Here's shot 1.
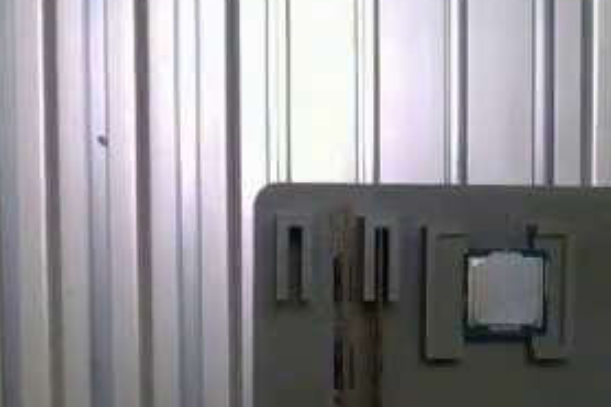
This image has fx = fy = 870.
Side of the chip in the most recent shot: right.
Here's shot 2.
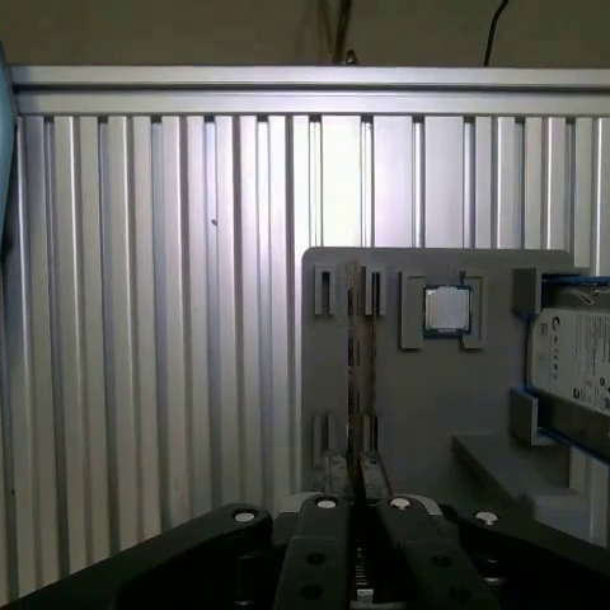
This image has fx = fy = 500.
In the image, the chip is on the right.
